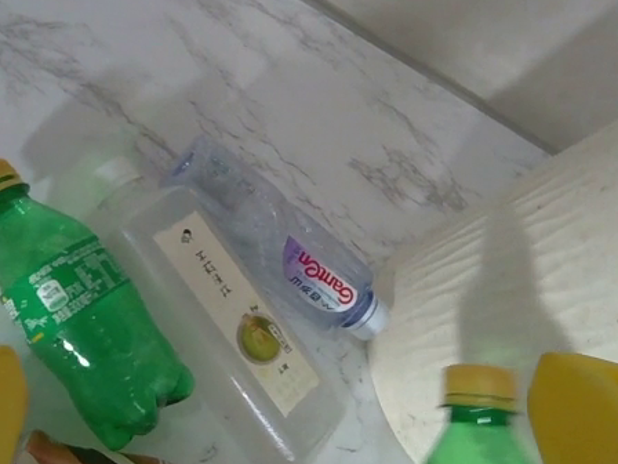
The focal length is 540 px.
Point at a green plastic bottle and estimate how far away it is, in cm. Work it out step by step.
Location: (84, 321)
Edge pixels: (23, 328), (113, 259)
Span in the image = √((113 - 23)² + (328 - 259)²) = 113 px
Actual span ≈ 5.3 cm
Distance from the camera = focal length × actual span / span in the image = 540 × 5.3 / 113 = 25.3 cm
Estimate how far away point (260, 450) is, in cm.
33.1
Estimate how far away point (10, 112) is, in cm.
34.2
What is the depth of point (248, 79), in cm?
46.3
